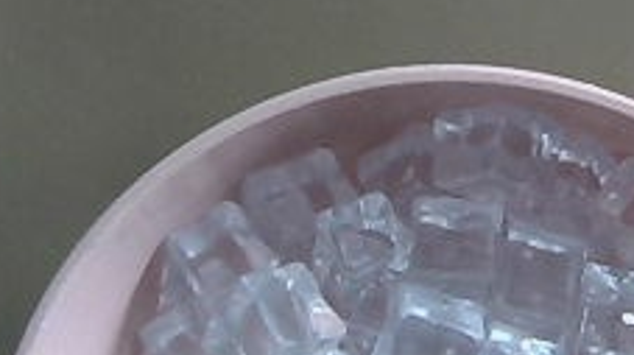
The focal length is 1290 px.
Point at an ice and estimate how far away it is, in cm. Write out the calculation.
Position in the image: (283, 197)
Endpoints: (259, 229), (342, 176)
Span in pixels = √((342 - 259)² + (229 - 176)²) = 98 px
Physical span ≈ 2.4 cm
Distance = focal length × physical span / span in pixels = 1290 × 2.4 / 98 = 31.6 cm
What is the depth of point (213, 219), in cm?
31.3
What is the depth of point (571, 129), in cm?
30.9
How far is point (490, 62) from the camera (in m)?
0.363
